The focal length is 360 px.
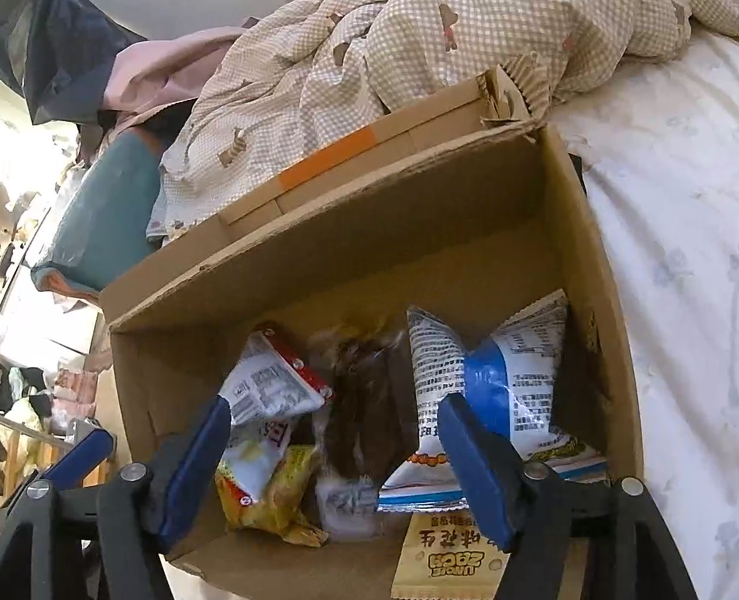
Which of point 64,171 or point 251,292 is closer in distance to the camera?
point 251,292

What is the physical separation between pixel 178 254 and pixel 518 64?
0.30 metres

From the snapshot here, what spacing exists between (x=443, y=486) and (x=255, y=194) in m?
0.30

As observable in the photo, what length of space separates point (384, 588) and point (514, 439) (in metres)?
0.11

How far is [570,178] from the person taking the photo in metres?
0.09

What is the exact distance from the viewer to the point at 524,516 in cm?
6.4

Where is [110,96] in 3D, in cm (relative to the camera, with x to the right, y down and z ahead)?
(-60.0, -49.8, 59.0)

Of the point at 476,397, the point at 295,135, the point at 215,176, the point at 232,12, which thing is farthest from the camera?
the point at 232,12

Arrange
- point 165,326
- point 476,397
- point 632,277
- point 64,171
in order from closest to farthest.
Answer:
point 476,397
point 632,277
point 165,326
point 64,171

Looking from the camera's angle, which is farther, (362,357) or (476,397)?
(362,357)

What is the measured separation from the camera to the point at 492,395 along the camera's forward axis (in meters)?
0.13

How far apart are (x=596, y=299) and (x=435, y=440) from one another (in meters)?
0.08

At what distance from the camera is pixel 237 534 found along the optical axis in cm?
22.7

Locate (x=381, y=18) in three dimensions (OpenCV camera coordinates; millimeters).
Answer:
(20, -286, 284)

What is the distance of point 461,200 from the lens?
0.15 m

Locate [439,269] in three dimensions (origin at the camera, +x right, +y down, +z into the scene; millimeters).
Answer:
(42, -18, 212)

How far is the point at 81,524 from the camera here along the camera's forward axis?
0.05m

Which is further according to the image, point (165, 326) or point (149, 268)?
point (149, 268)

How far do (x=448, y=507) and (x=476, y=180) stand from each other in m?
0.14

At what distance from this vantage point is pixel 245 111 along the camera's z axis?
50.3 cm

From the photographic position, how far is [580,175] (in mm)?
231

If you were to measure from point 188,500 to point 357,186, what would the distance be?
0.368ft

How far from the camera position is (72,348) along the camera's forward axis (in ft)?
6.17
